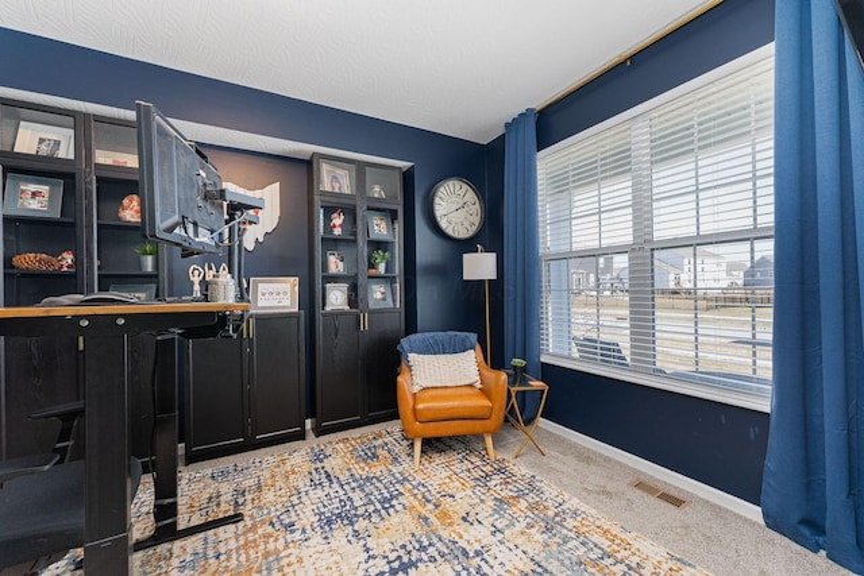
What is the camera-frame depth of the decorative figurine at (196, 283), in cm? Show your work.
Opposite edges: (196, 264), (196, 297)
Real span across the view ~ 25.8 cm
Span in the image = 297 - 264 = 33 px
Focal length ~ 360 px
Distance = focal length * real span / span in the image = 360 * 25.8 / 33 = 281.5 cm
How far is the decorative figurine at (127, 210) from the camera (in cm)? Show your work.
Opposite edges: (130, 194), (130, 222)
Real span across the view ~ 19.6 cm
Span in the image = 222 - 194 = 28 px
Distance = focal length * real span / span in the image = 360 * 19.6 / 28 = 252.0 cm
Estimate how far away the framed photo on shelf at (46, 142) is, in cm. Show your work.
Opposite edges: (16, 136), (73, 144)
Real span across the view ~ 35.8 cm
Span in the image = sqrt((73 - 16)**2 + (144 - 136)**2) = 58 px
Distance = focal length * real span / span in the image = 360 * 35.8 / 58 = 222.2 cm
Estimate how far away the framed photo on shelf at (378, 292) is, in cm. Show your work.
Opposite edges: (380, 278), (380, 308)
Real span across the view ~ 28.3 cm
Span in the image = 308 - 278 = 30 px
Distance = focal length * real span / span in the image = 360 * 28.3 / 30 = 339.6 cm
